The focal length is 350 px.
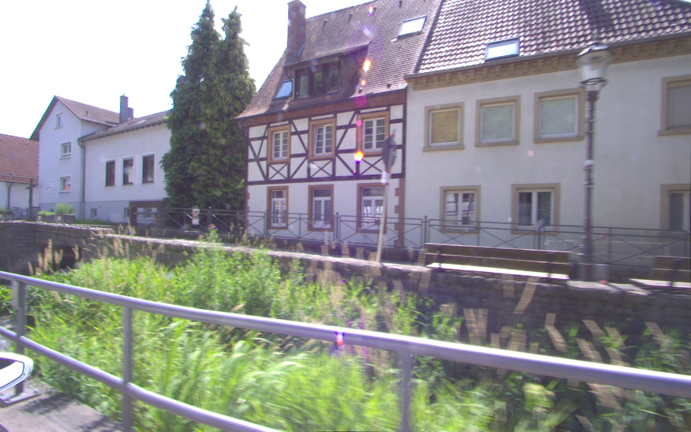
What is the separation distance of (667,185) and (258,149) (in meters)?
15.1

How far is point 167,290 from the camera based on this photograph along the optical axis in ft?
22.6

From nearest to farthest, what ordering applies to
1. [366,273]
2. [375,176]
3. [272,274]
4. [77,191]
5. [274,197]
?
[366,273], [272,274], [375,176], [274,197], [77,191]

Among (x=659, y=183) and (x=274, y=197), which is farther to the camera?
(x=274, y=197)

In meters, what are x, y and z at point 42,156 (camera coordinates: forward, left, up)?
(32.03, 27.52, 5.73)

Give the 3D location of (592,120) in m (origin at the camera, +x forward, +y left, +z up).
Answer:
(5.53, -3.86, 1.53)

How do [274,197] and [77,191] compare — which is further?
[77,191]

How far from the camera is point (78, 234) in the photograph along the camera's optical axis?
11792 mm

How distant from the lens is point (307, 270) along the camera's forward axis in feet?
23.0

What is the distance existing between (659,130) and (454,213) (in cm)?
615

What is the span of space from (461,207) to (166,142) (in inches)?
738

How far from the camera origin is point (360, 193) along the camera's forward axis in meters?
14.2

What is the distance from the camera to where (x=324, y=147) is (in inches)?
598

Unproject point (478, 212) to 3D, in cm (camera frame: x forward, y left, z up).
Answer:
(1215, -456, 32)

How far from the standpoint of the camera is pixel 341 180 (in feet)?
47.9

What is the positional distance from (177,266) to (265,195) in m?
8.43

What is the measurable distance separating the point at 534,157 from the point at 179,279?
36.0 ft

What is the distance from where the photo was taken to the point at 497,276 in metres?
5.51

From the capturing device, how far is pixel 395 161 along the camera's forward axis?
7194 mm

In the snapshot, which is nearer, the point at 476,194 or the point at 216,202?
the point at 476,194

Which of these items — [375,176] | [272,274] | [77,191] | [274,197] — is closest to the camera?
[272,274]

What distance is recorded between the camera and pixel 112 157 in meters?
25.9

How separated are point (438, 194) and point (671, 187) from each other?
21.4ft
